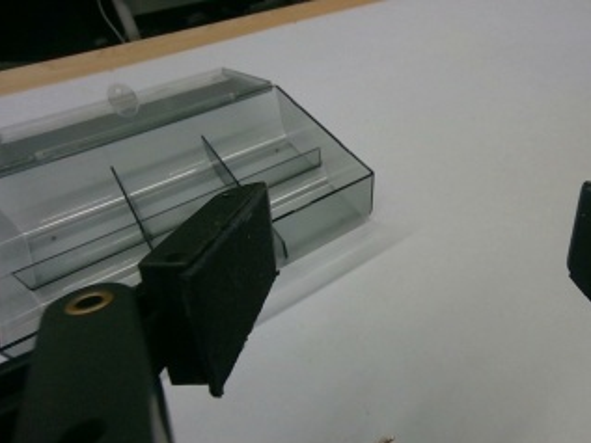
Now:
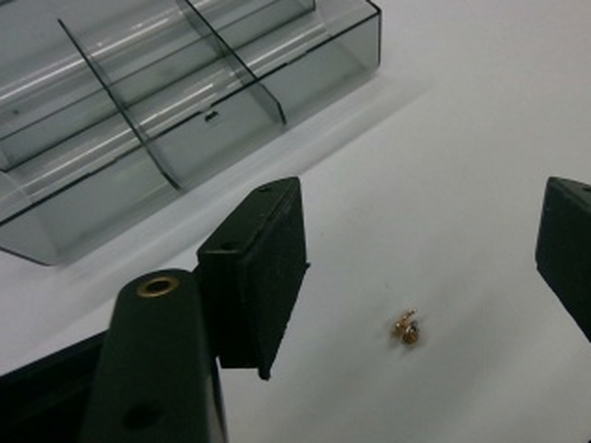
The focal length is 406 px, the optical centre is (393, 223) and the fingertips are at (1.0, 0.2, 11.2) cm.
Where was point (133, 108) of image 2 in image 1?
[157, 240]
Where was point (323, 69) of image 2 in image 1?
[324, 215]
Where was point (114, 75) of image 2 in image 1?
[146, 211]
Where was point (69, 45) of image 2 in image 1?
[114, 185]
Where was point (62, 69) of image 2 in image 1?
[104, 204]
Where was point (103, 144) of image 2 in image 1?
[124, 269]
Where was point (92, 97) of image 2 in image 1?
[125, 229]
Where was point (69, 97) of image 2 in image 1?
[106, 228]
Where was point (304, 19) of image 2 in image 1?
[311, 173]
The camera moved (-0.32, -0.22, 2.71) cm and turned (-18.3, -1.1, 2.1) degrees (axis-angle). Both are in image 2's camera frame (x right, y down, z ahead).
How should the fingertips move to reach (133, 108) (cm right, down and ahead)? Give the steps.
Same point in image 1: (157, 240)
Lens distortion: small
Without the rotation = (157, 240) rotated by (18.3, 1.1, -2.1) degrees = (158, 117)
Shift in x = 158 − 133 = 25 px
Pixels from centre = 158 − 393 = -235 px
Depth = (focal length × move right − pixels from centre × move ahead) / shift = (406 × (-0.32) − (-235) × 2.71) / 25 = (-129.92 − (-636.85)) / 25 = 506.93 / 25 = 20.3 cm
Right of the camera ≈ -13.2 cm
Down from the camera ≈ -5.8 cm
From the fingertips = (right, down, depth) − fingertips = (-13.2, -5.8, 20.3) − (1.0, 0.2, 11.2) = (-14.2, -6.0, 9.1) cm
Is that point where the fingertips would close? no
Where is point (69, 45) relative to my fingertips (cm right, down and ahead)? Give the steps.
Same point in image 1: (114, 185)
Lens distortion: small
Without the rotation = (114, 185) rotated by (18.3, 1.1, -2.1) degrees = (100, 58)
Shift in x = 100 − 69 = 31 px
Pixels from centre = 100 − 393 = -293 px
Depth = (focal length × move right − pixels from centre × move ahead) / shift = (406 × (-0.32) − (-293) × 2.71) / 31 = (-129.92 − (-794.03)) / 31 = 664.11 / 31 = 21.4 cm
Right of the camera ≈ -17.3 cm
Down from the camera ≈ -9.5 cm
From the fingertips = (right, down, depth) − fingertips = (-17.3, -9.5, 21.4) − (1.0, 0.2, 11.2) = (-18.3, -9.7, 10.2) cm
Is that point where the fingertips would close? no
